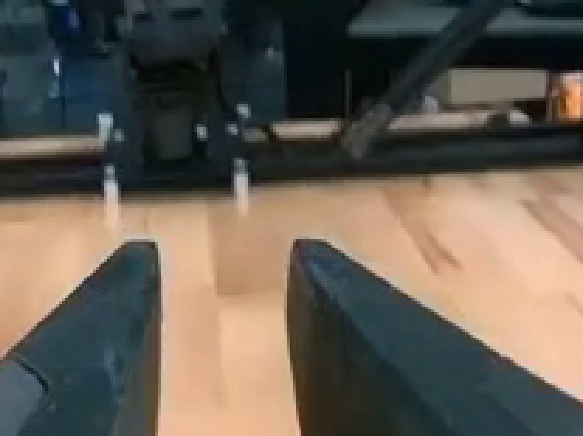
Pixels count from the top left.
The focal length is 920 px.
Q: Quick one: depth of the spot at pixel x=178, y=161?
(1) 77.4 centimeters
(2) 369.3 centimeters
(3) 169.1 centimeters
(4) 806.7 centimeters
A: 1
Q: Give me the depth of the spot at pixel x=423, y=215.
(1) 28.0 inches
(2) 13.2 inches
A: 1
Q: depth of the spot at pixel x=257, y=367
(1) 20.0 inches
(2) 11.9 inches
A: 1
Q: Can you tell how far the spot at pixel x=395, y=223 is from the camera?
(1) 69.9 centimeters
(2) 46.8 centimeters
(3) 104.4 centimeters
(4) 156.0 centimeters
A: 1
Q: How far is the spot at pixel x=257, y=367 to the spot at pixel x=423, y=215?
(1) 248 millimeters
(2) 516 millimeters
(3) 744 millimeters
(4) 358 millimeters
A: 1
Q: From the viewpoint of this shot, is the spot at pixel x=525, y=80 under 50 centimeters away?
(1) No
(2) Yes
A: 1
